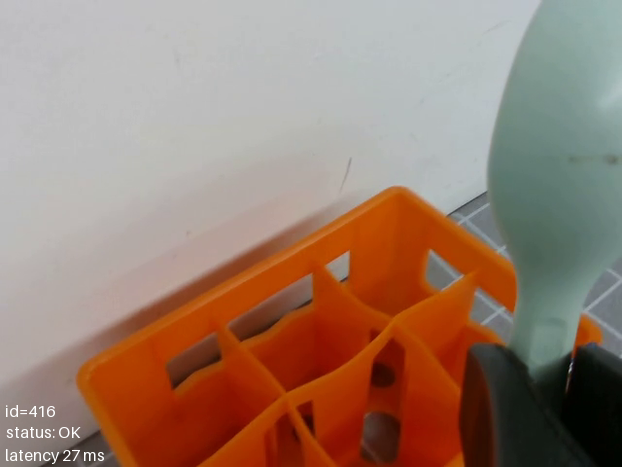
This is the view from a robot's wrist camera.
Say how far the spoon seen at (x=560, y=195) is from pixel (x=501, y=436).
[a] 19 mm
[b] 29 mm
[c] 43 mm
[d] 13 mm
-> c
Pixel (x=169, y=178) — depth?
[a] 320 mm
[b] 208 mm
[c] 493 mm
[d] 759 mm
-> a
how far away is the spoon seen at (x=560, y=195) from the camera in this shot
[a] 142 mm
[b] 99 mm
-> b
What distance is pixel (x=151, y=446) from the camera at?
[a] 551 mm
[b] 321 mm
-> b
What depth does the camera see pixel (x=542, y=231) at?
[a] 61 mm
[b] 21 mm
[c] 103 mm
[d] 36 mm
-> c
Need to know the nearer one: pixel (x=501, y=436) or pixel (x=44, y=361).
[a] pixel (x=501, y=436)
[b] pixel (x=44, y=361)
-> a
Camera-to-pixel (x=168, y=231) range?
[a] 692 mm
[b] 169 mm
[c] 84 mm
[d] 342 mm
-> d
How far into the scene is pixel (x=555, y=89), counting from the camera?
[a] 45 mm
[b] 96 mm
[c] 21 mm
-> b
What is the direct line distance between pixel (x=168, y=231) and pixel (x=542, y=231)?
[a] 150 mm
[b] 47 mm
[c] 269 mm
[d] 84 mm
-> c
